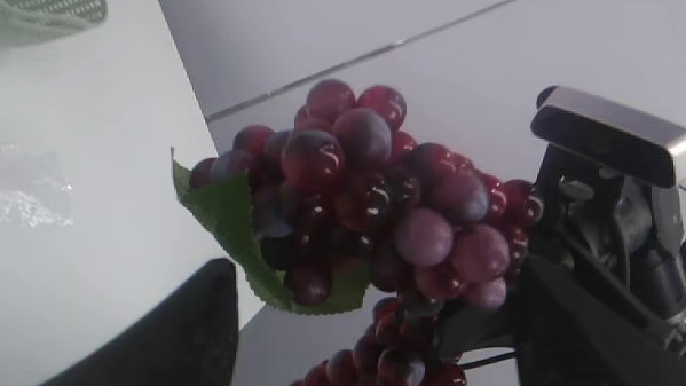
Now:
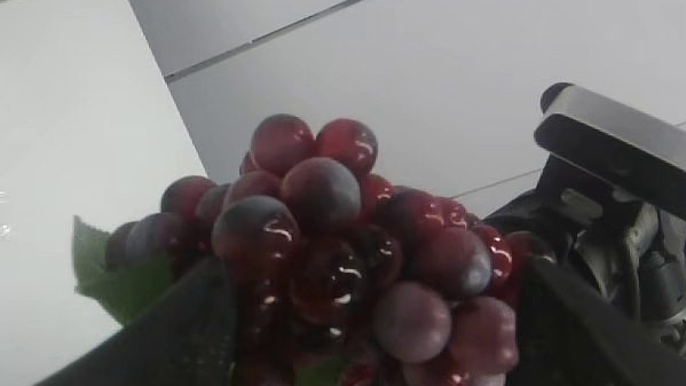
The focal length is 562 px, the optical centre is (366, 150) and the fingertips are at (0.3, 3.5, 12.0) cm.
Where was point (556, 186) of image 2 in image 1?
[553, 175]
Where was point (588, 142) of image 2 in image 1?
[574, 128]
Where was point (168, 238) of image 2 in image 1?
[243, 168]
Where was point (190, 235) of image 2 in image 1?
[258, 167]
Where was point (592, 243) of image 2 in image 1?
[586, 219]
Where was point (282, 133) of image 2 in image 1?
[331, 91]
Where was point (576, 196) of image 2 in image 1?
[571, 184]
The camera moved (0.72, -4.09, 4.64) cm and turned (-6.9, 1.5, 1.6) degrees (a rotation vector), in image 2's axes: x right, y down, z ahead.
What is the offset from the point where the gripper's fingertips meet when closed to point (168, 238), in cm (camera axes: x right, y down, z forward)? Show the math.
In image 1: (243, 168)
Lens distortion: small
With the camera's turn undone = (243, 168) rotated by (6.9, -1.5, -1.6) degrees = (227, 104)
Parallax in y = 104 − 238 = -134 px
Pixels from centre = 104 − 150 = -46 px
Depth = (focal length × move down − pixels from centre × move ahead) ÷ parallax = (562 × (-4.09) − (-46) × 4.64) ÷ (-134) = (-2298.58 − (-213.44)) ÷ (-134) = -2085.14 ÷ (-134) = 15.6 cm
Right of the camera = (x − centre x) × depth ÷ focal length = (168 − 366) × 15.6 ÷ 562 = -5.5 cm
Down from the camera = (y − centre y) × depth ÷ focal length = (238 − 150) × 15.6 ÷ 562 = 2.4 cm
Offset = (right, down, depth) − fingertips = (-5.5, 2.4, 15.6) − (0.3, 3.5, 12.0) = (-5.8, -1.1, 3.6) cm
If I closed now, would that point be between the fingertips? no
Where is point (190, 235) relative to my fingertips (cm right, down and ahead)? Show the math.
In image 1: (258, 167)
Lens distortion: small
With the camera's turn undone = (258, 167) rotated by (6.9, -1.5, -1.6) degrees = (242, 102)
Parallax in y = 102 − 235 = -133 px
Pixels from centre = 102 − 150 = -48 px
Depth = (focal length × move down − pixels from centre × move ahead) ÷ parallax = (562 × (-4.09) − (-48) × 4.64) ÷ (-133) = (-2298.58 − (-222.72)) ÷ (-133) = -2075.86 ÷ (-133) = 15.6 cm
Right of the camera = (x − centre x) × depth ÷ focal length = (190 − 366) × 15.6 ÷ 562 = -4.9 cm
Down from the camera = (y − centre y) × depth ÷ focal length = (235 − 150) × 15.6 ÷ 562 = 2.4 cm
Offset = (right, down, depth) − fingertips = (-4.9, 2.4, 15.6) − (0.3, 3.5, 12.0) = (-5.2, -1.1, 3.6) cm
If I closed now, would that point be between the fingertips? no
